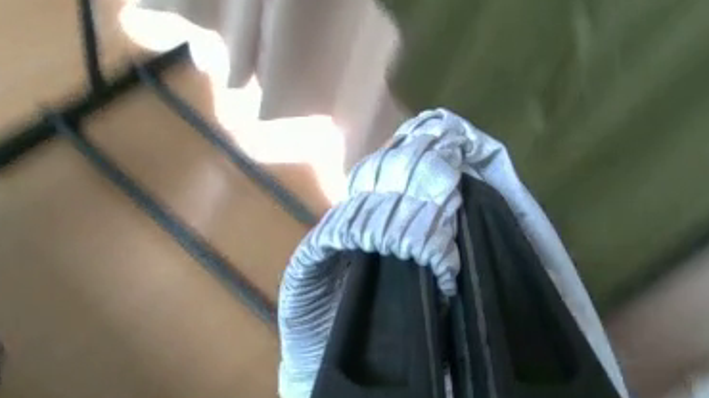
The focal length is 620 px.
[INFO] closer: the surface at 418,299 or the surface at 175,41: the surface at 418,299
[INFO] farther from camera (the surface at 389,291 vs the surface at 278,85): the surface at 278,85
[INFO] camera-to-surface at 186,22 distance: 98.5 cm
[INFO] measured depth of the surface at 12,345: 78.7 cm
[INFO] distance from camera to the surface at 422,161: 12.0 cm
